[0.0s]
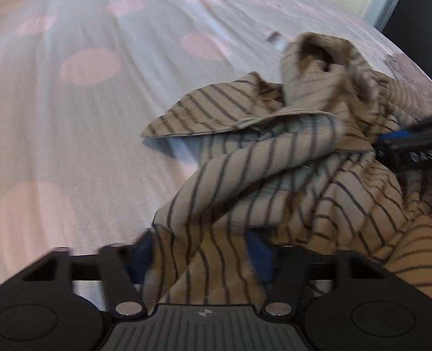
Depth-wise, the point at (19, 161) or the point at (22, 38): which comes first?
the point at (19, 161)

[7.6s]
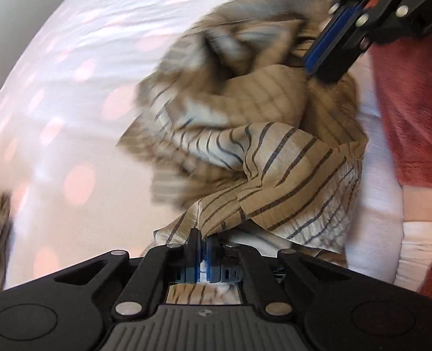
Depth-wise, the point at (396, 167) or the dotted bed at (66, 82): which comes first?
the point at (396, 167)

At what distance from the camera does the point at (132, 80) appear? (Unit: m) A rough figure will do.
~0.36 meters

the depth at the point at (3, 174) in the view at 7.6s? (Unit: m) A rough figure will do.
~0.43 meters

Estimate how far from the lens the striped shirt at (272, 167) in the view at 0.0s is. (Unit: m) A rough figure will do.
~0.14 meters

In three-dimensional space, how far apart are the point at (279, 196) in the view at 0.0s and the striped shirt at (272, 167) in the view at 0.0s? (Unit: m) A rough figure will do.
~0.02 meters

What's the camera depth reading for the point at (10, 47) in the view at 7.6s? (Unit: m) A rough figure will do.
~0.94 meters

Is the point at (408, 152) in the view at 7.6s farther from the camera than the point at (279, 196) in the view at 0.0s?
yes

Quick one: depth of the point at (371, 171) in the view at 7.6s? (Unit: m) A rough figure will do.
~0.22 meters

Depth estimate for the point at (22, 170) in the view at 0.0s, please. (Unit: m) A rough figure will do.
~0.15 meters

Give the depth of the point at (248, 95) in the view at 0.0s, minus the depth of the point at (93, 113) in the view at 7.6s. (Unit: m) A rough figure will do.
-0.18 meters

